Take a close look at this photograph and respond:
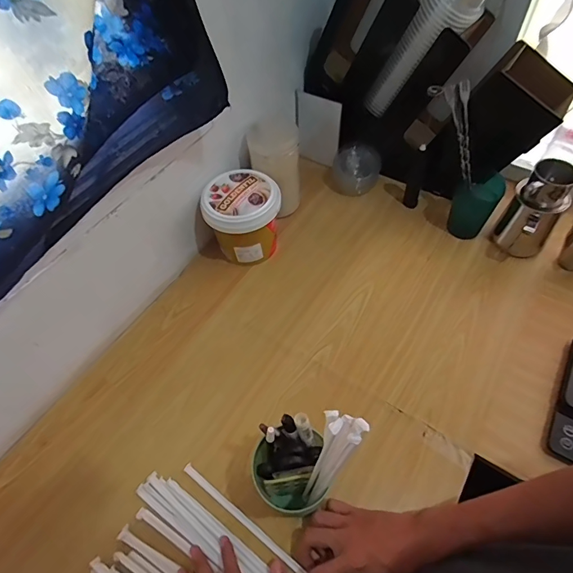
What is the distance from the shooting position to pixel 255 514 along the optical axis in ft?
1.695

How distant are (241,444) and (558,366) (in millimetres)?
483

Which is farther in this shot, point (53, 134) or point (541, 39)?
point (541, 39)

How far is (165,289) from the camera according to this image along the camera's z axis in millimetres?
718

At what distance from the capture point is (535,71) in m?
0.634

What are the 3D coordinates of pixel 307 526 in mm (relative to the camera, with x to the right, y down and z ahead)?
(25, 286, 482)

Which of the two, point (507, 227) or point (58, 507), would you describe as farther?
point (507, 227)

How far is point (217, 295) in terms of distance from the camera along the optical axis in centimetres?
70.5

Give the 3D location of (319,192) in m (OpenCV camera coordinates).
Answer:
(0.068, -0.195, 0.837)

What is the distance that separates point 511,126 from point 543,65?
0.332ft

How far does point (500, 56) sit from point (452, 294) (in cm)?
39.5

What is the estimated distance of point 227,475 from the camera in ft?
1.796

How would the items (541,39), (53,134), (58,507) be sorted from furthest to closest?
(541,39)
(58,507)
(53,134)

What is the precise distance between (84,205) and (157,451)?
1.129 ft

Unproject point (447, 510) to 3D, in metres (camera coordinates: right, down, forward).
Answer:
(0.182, 0.252, 0.456)

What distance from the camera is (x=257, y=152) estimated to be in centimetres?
70.2

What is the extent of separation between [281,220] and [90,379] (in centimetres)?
43.2

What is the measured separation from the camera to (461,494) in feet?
1.704

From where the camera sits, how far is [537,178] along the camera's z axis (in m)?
0.603

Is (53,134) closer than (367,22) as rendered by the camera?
Yes

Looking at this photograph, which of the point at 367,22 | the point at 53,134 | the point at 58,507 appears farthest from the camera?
the point at 367,22

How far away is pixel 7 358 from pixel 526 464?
2.236 feet

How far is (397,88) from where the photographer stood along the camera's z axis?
71.6 cm
